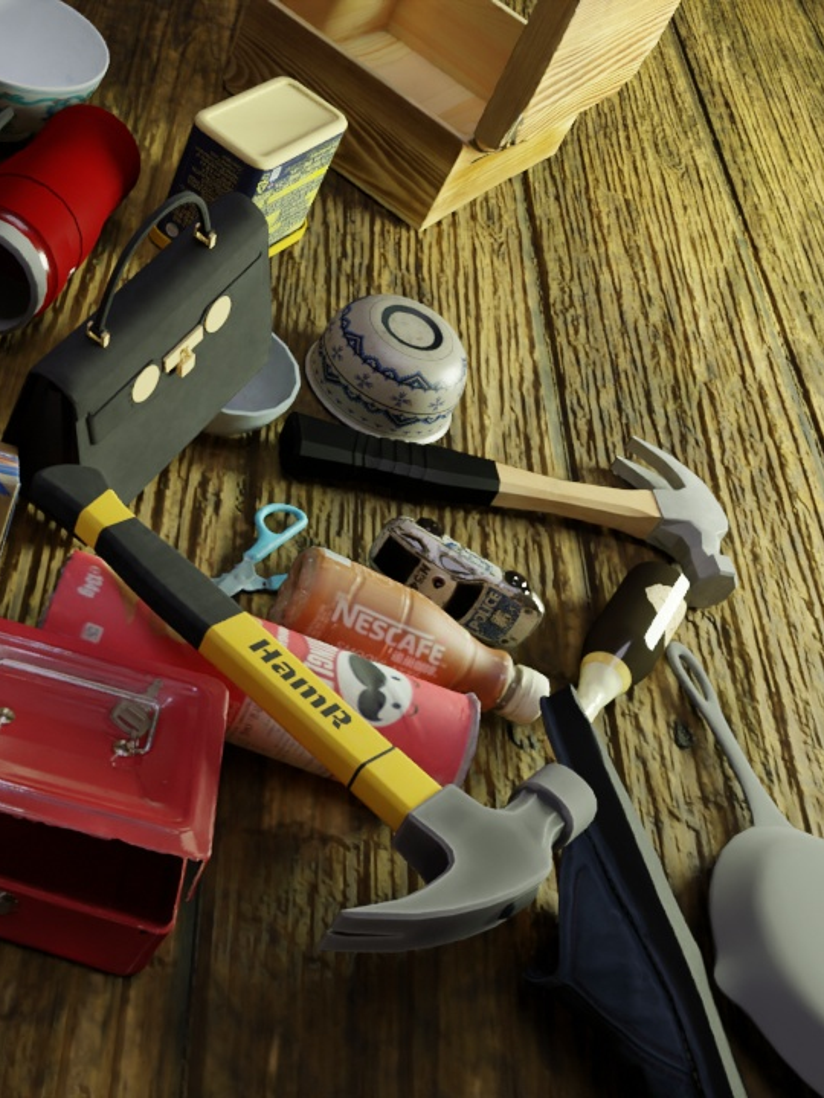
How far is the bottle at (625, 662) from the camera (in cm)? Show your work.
Edges: (680, 568), (555, 755)
Physical size parallel to the image plane ≈ 14.0 cm
Apparent size = sqrt((680 - 555)^2 + (755 - 568)^2) = 225 px
Focal length ≈ 1400 px
Depth = focal length * physical size / apparent size = 1400 * 14.0 / 225 = 87.1 cm
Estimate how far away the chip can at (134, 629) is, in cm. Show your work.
Edges: (47, 604), (473, 760)
Physical size parallel to the image plane ≈ 24.0 cm
Apparent size = sqrt((473 - 47)^2 + (760 - 604)^2) = 454 px
Depth = focal length * physical size / apparent size = 1400 * 24.0 / 454 = 74.0 cm
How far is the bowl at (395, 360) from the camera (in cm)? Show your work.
Edges: (305, 368), (467, 368)
Physical size parallel to the image plane ≈ 11.4 cm
Apparent size = 467 - 305 = 162 px
Depth = focal length * physical size / apparent size = 1400 * 11.4 / 162 = 98.5 cm
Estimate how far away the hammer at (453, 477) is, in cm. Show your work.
Edges: (282, 425), (736, 572)
Physical size parallel to the image plane ≈ 32.7 cm
Apparent size = sqrt((736 - 282)^2 + (572 - 425)^2) = 477 px
Depth = focal length * physical size / apparent size = 1400 * 32.7 / 477 = 96.0 cm
